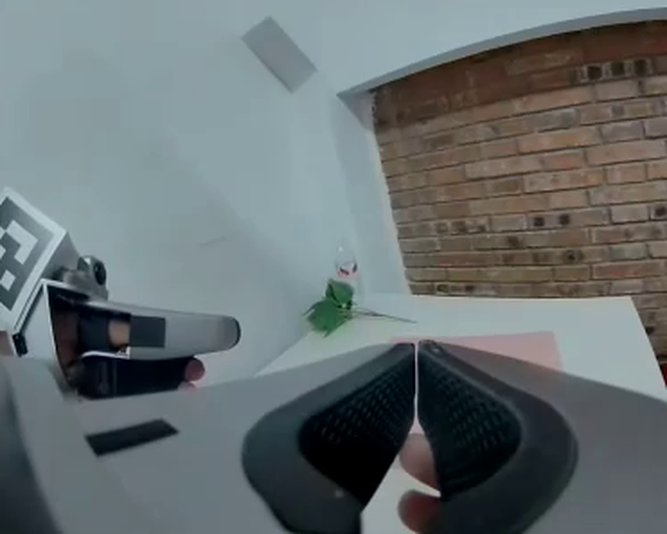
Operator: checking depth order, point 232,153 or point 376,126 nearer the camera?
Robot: point 232,153
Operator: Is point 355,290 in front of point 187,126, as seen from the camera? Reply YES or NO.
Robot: NO
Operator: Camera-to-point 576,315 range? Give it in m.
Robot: 0.446 metres
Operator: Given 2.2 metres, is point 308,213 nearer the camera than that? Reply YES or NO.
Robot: YES
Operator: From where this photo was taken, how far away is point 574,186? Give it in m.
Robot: 0.529 metres
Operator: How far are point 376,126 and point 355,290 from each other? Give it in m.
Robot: 0.576 metres
